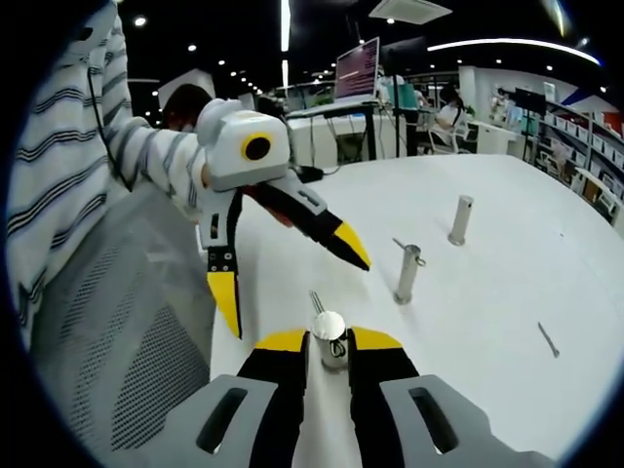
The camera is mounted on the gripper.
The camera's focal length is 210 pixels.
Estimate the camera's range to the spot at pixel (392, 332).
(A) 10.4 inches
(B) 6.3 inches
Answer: B
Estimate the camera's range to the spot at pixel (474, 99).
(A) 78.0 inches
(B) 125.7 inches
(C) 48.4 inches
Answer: B
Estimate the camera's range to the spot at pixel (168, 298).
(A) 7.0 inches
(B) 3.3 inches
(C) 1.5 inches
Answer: A
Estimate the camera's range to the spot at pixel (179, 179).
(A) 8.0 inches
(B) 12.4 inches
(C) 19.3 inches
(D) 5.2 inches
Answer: A
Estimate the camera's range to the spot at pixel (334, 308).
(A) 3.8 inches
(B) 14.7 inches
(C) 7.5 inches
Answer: C
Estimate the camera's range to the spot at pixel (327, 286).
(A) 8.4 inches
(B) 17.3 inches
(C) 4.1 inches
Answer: A
